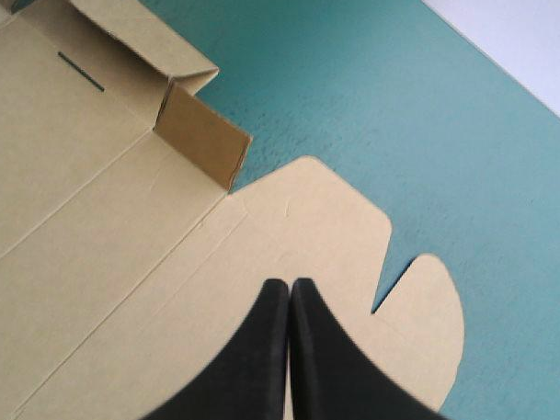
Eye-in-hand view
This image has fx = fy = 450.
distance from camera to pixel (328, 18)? around 546 mm
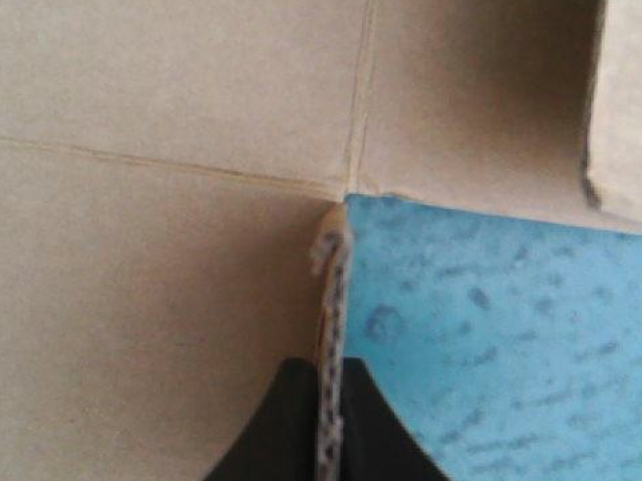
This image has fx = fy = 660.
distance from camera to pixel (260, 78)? around 149 mm
